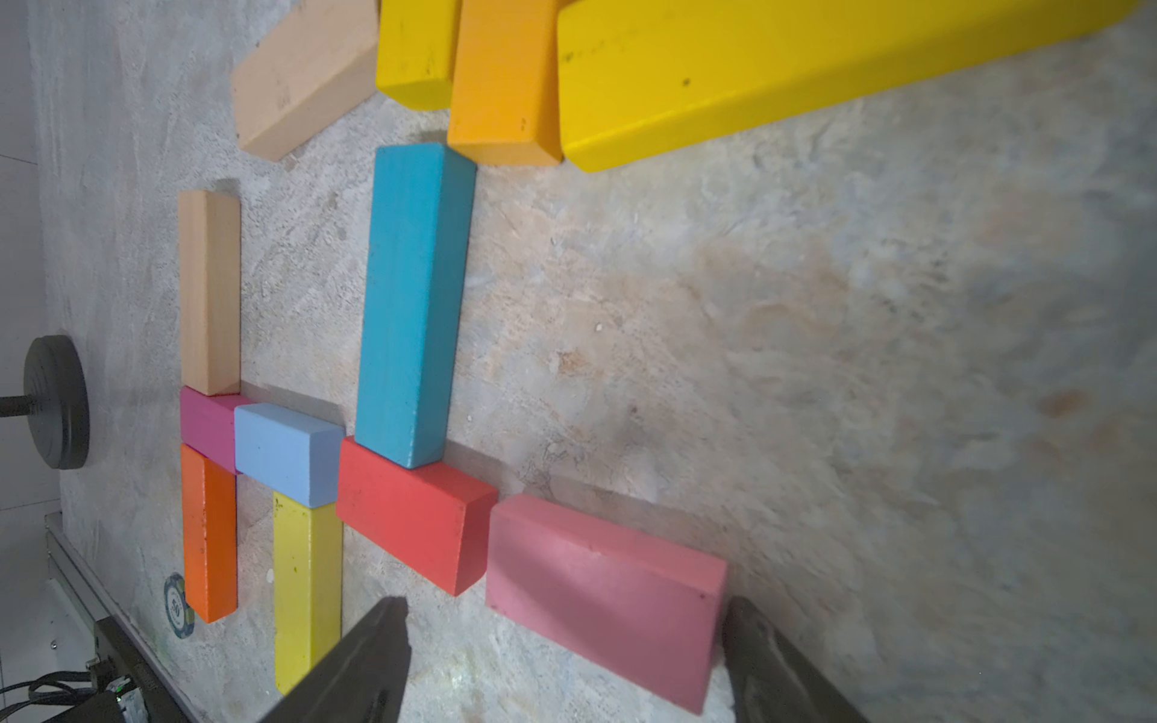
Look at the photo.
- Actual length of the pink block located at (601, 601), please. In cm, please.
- 6.0 cm
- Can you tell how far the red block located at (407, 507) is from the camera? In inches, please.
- 5.1 in
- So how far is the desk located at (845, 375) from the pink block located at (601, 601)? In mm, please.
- 71 mm
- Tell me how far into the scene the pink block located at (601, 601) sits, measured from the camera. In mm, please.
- 97 mm
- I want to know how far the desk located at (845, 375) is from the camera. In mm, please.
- 83 mm
